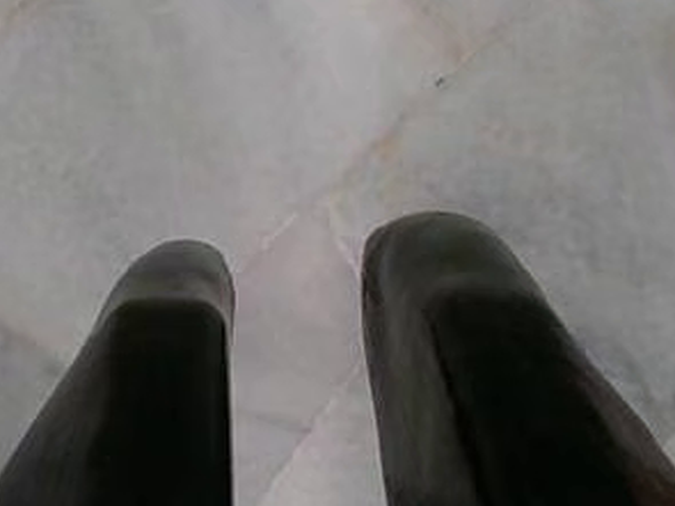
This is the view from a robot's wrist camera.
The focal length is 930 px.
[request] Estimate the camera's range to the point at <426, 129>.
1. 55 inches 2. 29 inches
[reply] 2. 29 inches
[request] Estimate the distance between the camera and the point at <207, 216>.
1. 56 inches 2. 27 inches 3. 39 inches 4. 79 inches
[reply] 2. 27 inches
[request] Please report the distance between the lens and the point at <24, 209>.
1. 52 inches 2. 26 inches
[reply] 2. 26 inches
